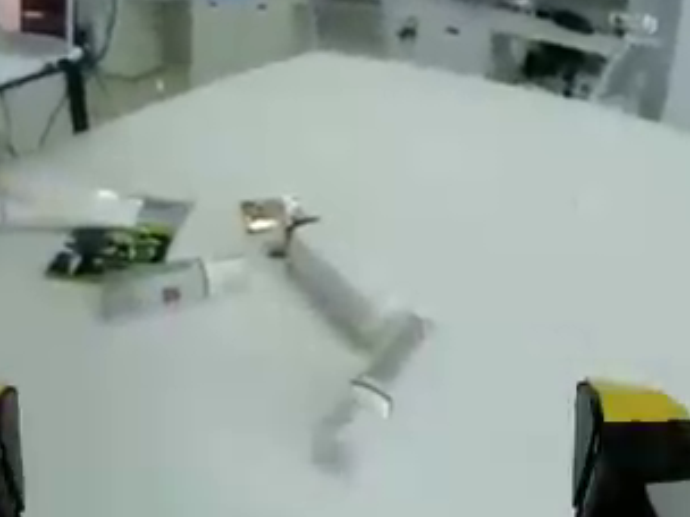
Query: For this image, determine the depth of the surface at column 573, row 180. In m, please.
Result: 0.641 metres
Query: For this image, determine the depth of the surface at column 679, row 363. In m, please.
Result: 0.344 metres
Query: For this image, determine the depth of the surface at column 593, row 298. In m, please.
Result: 0.422 metres
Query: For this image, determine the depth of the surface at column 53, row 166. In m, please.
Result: 0.566 metres
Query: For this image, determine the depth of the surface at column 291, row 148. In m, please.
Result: 0.662 metres
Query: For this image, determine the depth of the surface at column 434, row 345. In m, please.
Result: 0.367 metres
